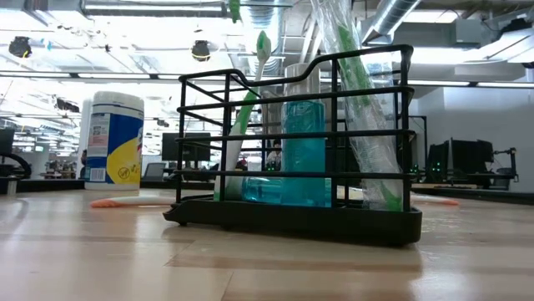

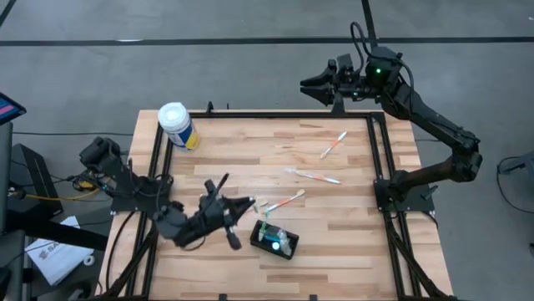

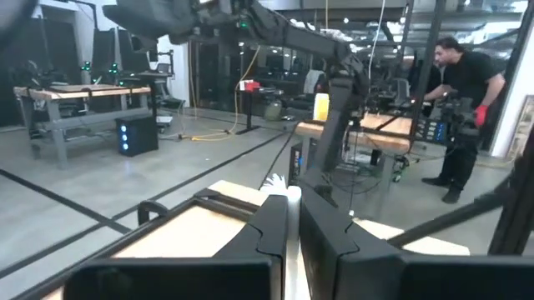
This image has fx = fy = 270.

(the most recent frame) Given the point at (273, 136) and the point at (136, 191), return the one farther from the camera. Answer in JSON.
{"answer": "point at (273, 136)"}
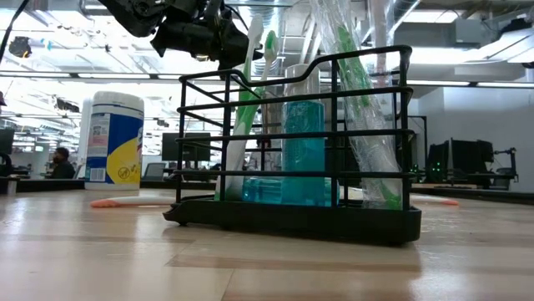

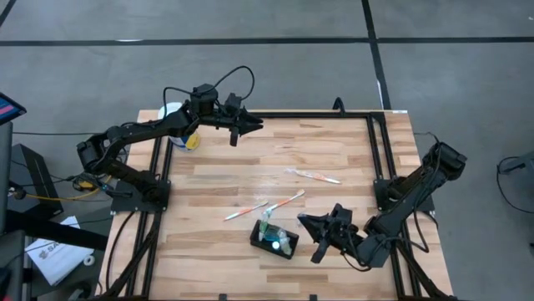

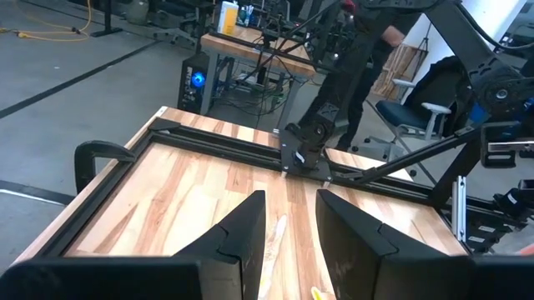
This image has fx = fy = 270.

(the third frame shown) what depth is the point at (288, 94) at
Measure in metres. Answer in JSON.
{"answer_m": 4.55}
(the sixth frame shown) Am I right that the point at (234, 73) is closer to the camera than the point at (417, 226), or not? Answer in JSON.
{"answer": false}
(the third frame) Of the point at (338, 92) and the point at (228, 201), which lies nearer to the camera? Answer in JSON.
{"answer": "point at (338, 92)"}
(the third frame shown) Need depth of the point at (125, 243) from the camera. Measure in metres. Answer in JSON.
{"answer_m": 0.62}
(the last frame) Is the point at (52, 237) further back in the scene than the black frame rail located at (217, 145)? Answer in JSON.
{"answer": false}
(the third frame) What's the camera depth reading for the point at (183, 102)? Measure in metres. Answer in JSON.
{"answer_m": 5.34}
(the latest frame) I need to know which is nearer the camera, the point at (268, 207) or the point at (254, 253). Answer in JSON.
{"answer": "point at (254, 253)"}
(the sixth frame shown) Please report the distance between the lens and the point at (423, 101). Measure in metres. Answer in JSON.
{"answer_m": 2.58}
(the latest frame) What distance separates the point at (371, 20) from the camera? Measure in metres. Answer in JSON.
{"answer_m": 0.48}
